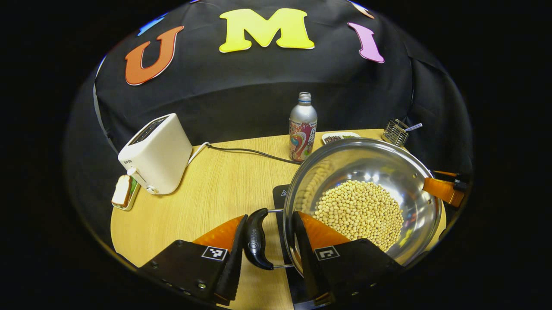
* **point-to-point distance pixel (360,97)–pixel (349,188) (centimetres):** 50
* **viewer distance to pixel (220,136) (centimetres):** 53
* **lens-to-pixel (255,122) distance (centimetres):** 52
* **pixel (360,97) depth (from camera) (centimetres):** 46
* **depth at pixel (173,119) (centimetres):** 30
